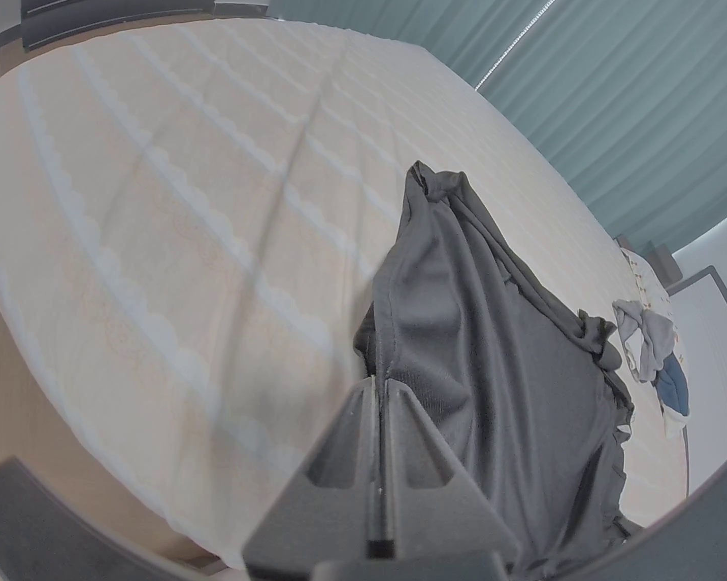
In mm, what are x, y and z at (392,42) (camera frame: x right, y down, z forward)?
(94, -863, 671)

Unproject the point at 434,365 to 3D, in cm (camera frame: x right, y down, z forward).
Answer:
(5.1, 5.5, 18.6)

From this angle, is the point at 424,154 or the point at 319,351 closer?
the point at 319,351

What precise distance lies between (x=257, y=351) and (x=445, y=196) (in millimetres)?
267

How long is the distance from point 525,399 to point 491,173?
42.6 centimetres

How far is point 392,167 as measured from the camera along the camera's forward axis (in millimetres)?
297

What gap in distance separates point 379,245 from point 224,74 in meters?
0.285

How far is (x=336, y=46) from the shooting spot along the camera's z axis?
0.412 metres

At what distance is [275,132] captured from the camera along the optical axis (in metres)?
0.231

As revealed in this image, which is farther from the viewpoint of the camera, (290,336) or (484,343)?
(484,343)

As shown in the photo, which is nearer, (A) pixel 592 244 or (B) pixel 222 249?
(B) pixel 222 249

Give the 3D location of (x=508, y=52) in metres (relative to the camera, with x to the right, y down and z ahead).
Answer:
(0.753, -1.211, 0.899)

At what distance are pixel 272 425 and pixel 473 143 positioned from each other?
0.607m

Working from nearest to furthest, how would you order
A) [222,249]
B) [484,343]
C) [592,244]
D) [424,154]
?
[222,249] < [484,343] < [424,154] < [592,244]

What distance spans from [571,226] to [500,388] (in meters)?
0.690

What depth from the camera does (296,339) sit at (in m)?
0.169

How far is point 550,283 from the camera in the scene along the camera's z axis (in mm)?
378

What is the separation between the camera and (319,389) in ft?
0.535

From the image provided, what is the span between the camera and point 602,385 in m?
0.332

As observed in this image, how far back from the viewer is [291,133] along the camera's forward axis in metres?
0.240

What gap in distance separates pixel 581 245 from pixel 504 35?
1.201 metres

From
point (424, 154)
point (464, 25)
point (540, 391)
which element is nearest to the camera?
point (540, 391)

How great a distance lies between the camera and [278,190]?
0.675 feet
